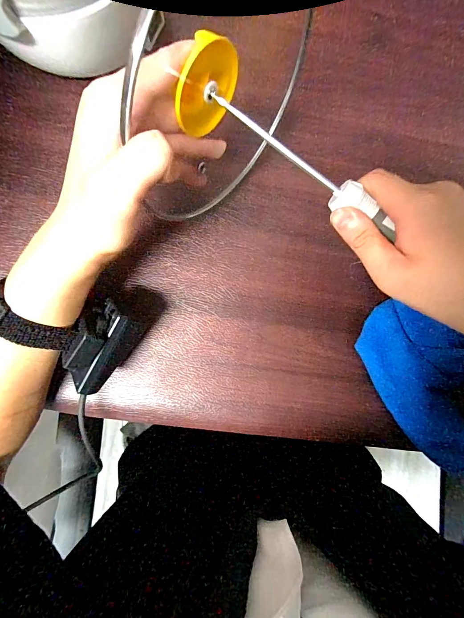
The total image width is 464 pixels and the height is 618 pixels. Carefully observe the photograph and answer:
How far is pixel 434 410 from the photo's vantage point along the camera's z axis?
27.0 cm

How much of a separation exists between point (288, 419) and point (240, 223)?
19.0 centimetres

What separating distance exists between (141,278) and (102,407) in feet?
0.393

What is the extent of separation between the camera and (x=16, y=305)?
0.624ft

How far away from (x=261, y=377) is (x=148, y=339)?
0.109 metres

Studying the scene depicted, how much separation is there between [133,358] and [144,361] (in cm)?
1.1

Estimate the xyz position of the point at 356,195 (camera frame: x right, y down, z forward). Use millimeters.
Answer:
(79, -73, 201)

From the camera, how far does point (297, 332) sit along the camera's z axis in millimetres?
298

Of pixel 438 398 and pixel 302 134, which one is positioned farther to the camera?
pixel 302 134

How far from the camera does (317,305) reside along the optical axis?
0.300 meters

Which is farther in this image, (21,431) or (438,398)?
(438,398)

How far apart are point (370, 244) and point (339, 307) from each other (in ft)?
0.376

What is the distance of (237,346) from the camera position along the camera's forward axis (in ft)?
0.961

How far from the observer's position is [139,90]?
15.8cm

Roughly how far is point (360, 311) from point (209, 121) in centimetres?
20.8

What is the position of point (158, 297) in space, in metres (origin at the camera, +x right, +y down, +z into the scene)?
(-0.067, -0.011, 0.286)

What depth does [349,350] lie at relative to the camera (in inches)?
11.79

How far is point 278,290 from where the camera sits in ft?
0.982

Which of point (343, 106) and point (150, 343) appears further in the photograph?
point (343, 106)

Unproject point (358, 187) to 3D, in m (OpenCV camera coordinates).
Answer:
(0.081, -0.078, 0.201)

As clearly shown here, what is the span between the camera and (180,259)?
29.0 cm
